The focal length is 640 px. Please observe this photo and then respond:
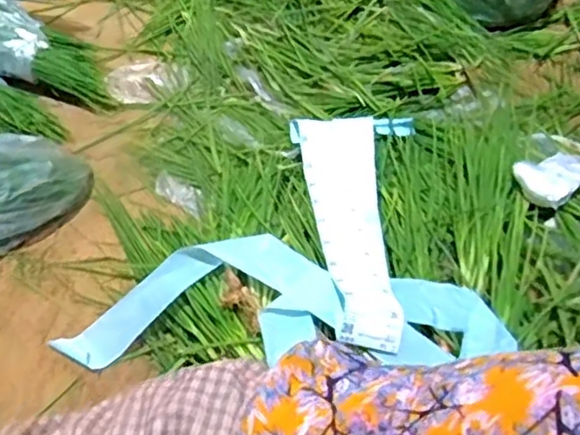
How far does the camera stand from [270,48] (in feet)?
4.52

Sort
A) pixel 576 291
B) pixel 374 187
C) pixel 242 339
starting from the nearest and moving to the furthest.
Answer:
pixel 242 339
pixel 576 291
pixel 374 187

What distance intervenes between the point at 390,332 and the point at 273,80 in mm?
694

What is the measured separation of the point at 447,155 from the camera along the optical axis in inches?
45.27

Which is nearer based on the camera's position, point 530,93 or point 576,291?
point 576,291

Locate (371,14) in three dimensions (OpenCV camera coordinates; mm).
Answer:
(171, -441, 1382)

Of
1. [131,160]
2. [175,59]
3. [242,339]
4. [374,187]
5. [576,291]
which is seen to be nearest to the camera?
[242,339]

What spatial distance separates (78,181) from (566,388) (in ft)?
3.42

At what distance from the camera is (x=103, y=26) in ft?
4.84

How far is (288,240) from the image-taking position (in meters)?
0.95

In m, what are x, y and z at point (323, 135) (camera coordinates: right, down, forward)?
(0.055, -0.148, 1.141)

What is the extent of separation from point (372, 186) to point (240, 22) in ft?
1.96

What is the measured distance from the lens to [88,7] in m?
1.51

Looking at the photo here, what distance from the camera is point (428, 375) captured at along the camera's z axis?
24.6 cm

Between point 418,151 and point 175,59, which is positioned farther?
point 175,59

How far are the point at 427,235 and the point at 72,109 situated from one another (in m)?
0.73

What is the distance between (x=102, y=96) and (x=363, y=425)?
1.17m

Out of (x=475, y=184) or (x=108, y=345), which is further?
(x=475, y=184)

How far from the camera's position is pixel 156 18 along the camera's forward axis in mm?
1469

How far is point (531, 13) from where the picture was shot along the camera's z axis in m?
1.45

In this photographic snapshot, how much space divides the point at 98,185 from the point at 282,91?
1.360 feet

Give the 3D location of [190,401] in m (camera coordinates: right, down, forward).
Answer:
(-0.044, 0.079, 0.284)

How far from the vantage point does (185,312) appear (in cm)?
96.2
